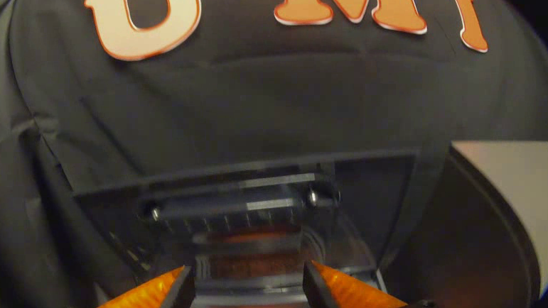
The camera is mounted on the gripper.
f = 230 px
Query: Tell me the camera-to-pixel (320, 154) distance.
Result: 55.1 cm
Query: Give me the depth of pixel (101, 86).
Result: 43.2 cm
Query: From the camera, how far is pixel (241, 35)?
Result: 39.6 cm
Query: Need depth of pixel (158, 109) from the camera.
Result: 47.7 cm
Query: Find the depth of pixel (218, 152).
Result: 54.1 cm
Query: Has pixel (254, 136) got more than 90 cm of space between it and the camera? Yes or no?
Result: no
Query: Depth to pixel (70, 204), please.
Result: 45.5 cm
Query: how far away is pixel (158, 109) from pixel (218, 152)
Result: 18.9 cm
